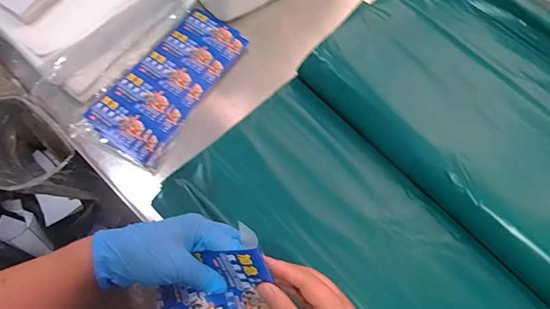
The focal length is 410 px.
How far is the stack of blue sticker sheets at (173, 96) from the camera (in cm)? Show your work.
Endpoints: (216, 18), (111, 148)
Physical size ≈ 25.5 cm
Apparent size = √((216 - 111)² + (148 - 18)²) = 167 px
Distance from the camera = focal length × physical size / apparent size = 410 × 25.5 / 167 = 62.6 cm
